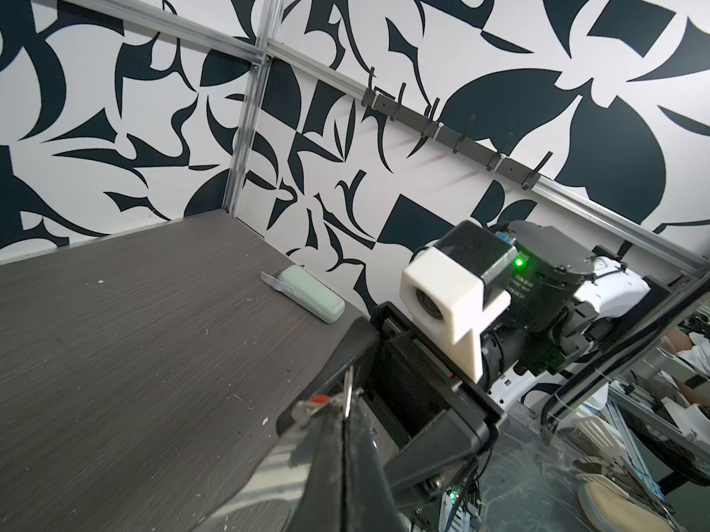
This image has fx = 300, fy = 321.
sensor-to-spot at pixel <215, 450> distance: 16.3 inches.
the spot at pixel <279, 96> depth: 30.7 inches.
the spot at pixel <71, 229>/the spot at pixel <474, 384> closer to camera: The spot at pixel <474, 384>.
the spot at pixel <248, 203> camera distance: 36.6 inches.
